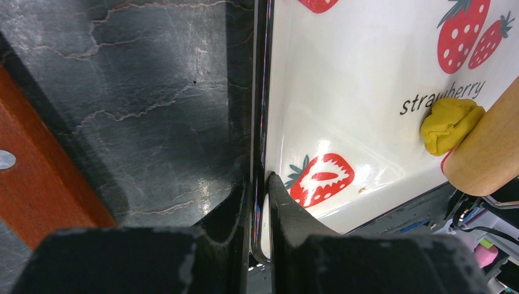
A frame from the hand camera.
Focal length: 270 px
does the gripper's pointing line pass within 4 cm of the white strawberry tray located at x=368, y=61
no

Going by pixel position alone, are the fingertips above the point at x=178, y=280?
Yes.

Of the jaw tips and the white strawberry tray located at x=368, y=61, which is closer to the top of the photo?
The white strawberry tray located at x=368, y=61 is closer to the top edge than the jaw tips.

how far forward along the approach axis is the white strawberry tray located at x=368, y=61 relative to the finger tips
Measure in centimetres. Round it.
For the fingertips to be even with the white strawberry tray located at x=368, y=61, the arm must advance 5 cm.

